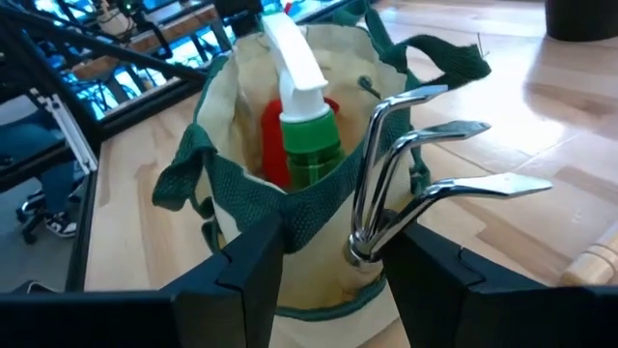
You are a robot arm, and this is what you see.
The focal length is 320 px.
Prompt: Imagine looking back at the camera from the far side of the scene. Would the green spray bottle seen at 309,136 be on your left or right compared to the silver three-tined fork seen at 436,189?
Response: Right

Prompt: Explaining to a person looking back at the camera: is the silver three-tined fork seen at 436,189 on their left or right relative to the green spray bottle seen at 309,136?
Response: Left

Prompt: Were the photo printed and hung upside down on a wall, which of the silver three-tined fork seen at 436,189 or the green spray bottle seen at 309,136 would be seen nearer the ceiling?
Response: The silver three-tined fork

